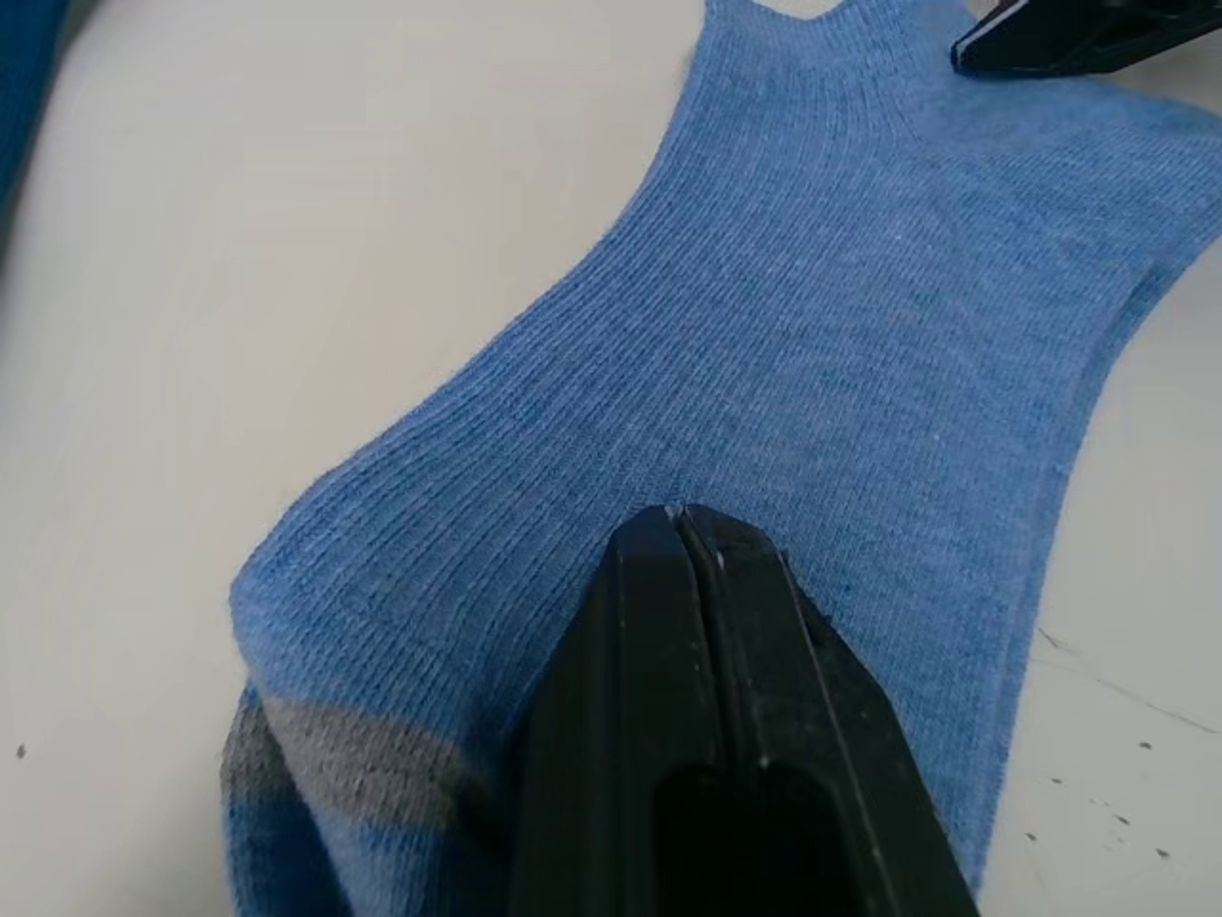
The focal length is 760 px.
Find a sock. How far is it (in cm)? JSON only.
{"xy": [875, 276], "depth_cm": 12.1}
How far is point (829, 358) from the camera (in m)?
0.113
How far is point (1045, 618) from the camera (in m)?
0.095
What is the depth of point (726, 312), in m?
0.116
